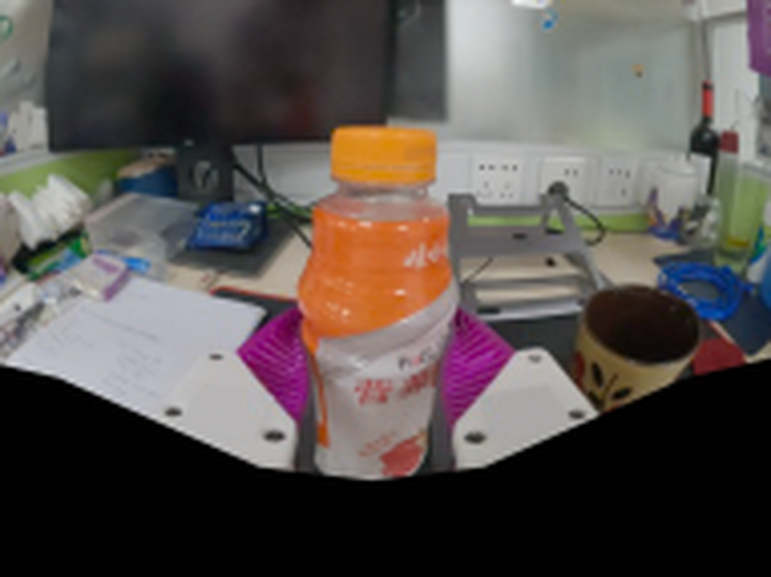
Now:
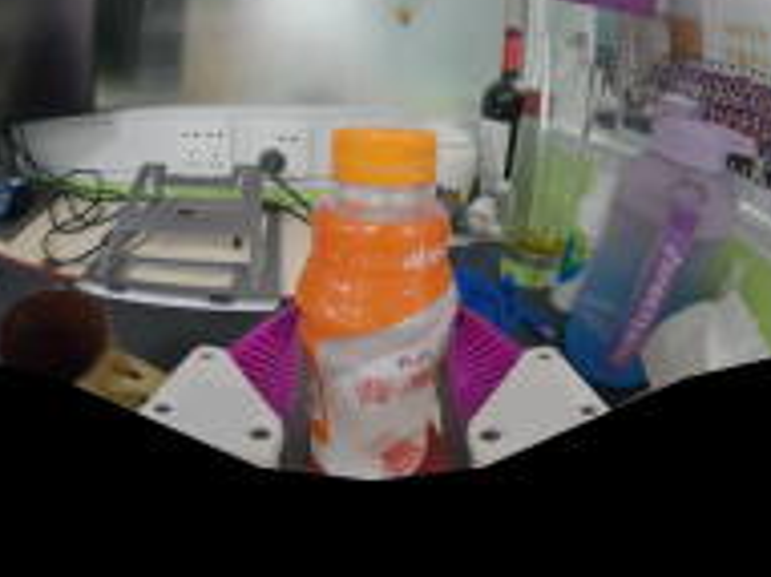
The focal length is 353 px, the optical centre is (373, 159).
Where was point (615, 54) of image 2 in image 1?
[770, 104]
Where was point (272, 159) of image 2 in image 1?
[560, 190]
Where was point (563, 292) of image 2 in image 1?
[753, 270]
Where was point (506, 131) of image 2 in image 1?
[707, 163]
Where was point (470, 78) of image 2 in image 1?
[676, 121]
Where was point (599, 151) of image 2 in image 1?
[764, 173]
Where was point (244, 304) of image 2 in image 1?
hidden
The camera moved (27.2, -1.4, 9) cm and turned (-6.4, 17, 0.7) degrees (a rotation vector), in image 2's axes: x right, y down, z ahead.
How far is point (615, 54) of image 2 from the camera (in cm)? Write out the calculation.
In image 1: (770, 104)
Lens distortion: too large to triangulate
Depth ≈ 31.1 cm
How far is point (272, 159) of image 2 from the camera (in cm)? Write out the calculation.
In image 1: (560, 190)
Lens distortion: too large to triangulate
Depth ≈ 46.9 cm
